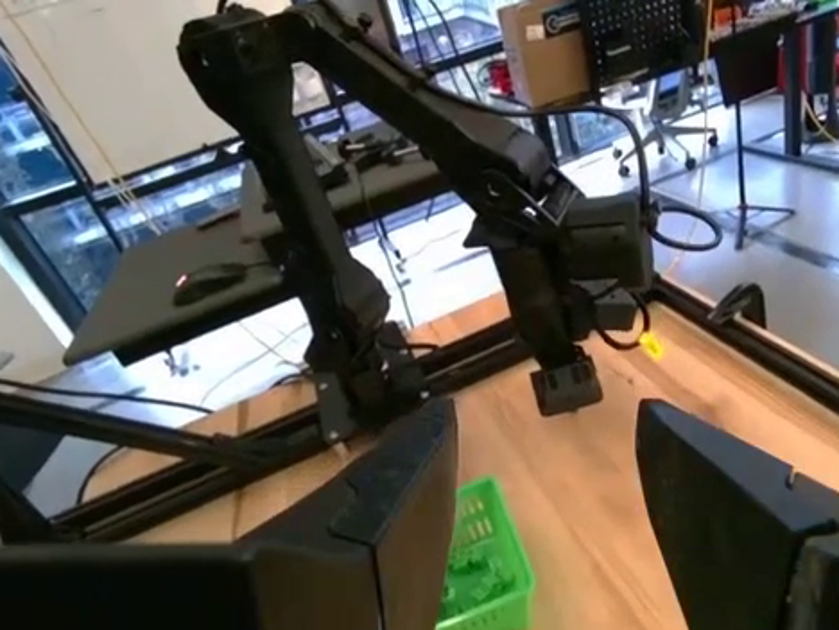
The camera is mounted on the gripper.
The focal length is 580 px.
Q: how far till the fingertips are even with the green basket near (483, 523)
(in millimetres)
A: 291 mm
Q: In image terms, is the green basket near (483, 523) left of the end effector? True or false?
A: True
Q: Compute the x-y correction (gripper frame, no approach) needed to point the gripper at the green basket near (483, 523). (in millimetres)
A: Left 26 mm, down 264 mm
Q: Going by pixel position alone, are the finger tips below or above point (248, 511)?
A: Above
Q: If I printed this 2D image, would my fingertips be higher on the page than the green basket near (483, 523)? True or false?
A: True
